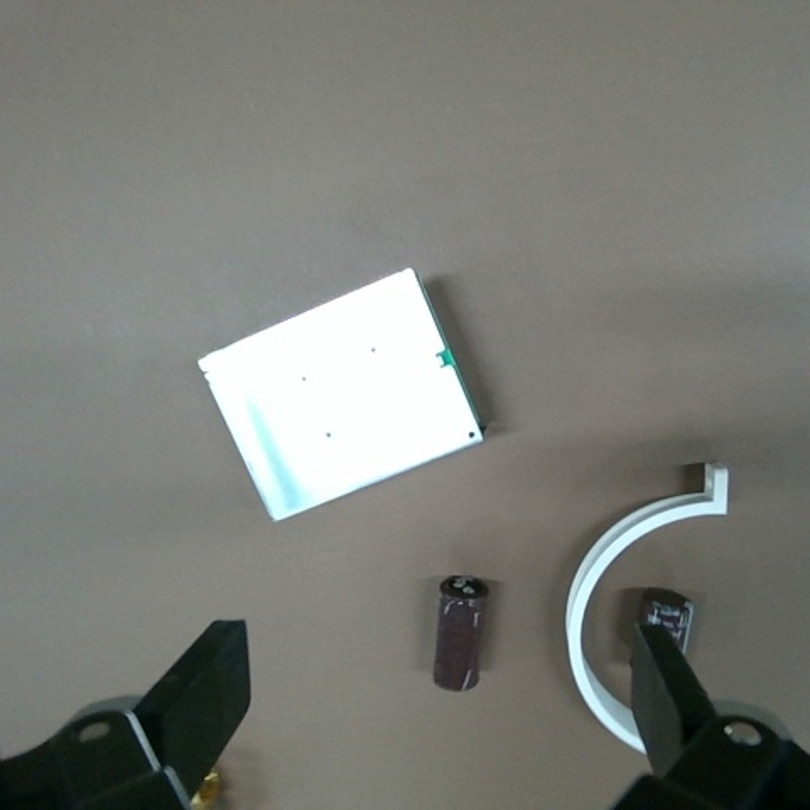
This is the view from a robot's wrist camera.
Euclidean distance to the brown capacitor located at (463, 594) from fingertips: 0.227 m.
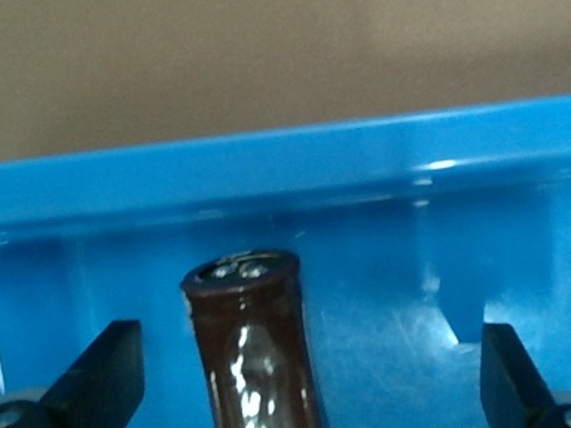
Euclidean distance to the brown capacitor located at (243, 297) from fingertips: 0.042 m.
